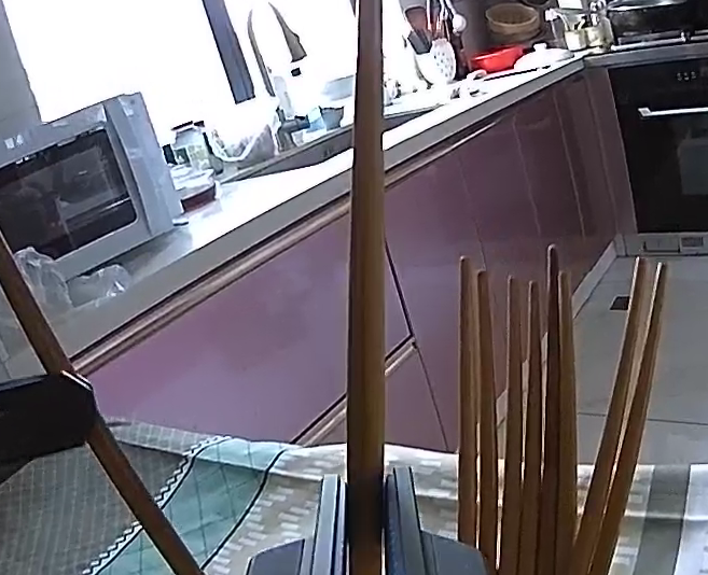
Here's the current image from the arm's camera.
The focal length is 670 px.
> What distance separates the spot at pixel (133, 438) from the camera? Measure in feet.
1.9
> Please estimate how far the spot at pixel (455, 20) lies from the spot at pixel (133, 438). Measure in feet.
7.4
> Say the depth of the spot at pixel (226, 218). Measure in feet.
3.6
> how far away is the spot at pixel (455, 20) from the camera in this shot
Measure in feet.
8.0
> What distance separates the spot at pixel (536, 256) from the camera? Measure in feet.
6.1
